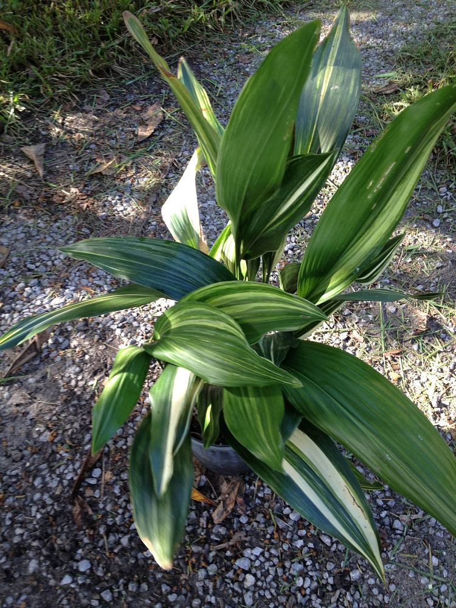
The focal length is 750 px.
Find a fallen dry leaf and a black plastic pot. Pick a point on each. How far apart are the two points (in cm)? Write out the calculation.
Fallen dry leaf: pixel (226, 500), depth ~ 159.4 cm
Black plastic pot: pixel (219, 458), depth ~ 145.1 cm
Difference across the image ~ 11.8 cm
Depth difference = 159.4 - 145.1 = 14.3 cm
Straight-line distance = sqrt(difference across the image**2 + depth difference**2) = sqrt(11.8**2 + 14.3**2) = 18.5 cm
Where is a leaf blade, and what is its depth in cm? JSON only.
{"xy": [151, 263], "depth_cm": 124.7}
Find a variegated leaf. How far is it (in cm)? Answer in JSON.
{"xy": [211, 348], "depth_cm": 110.1}
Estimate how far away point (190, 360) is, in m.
1.12
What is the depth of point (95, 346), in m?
1.82
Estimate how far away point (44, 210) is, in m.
2.10
